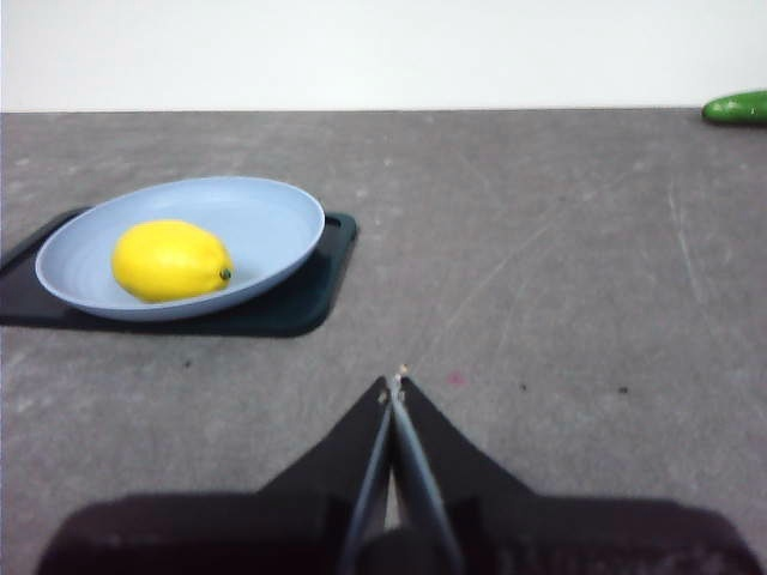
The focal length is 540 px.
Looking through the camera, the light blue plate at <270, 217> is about 17.7 in away.
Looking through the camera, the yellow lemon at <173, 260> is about 12.9 in away.
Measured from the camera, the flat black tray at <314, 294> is 14.7 in away.
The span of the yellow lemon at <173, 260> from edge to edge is 2.7 in.
